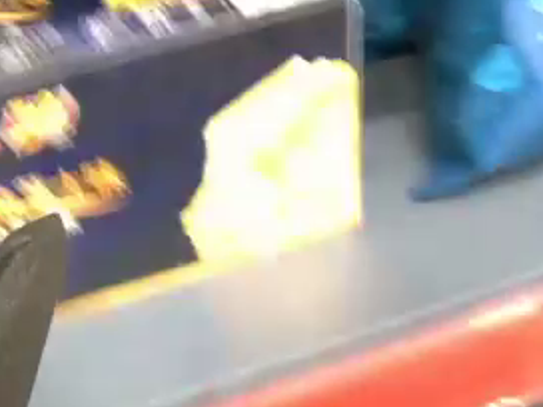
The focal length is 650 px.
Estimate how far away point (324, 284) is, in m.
0.273
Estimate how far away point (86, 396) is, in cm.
24.4
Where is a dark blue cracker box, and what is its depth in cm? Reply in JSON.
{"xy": [154, 122], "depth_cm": 23.1}
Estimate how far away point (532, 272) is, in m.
0.261
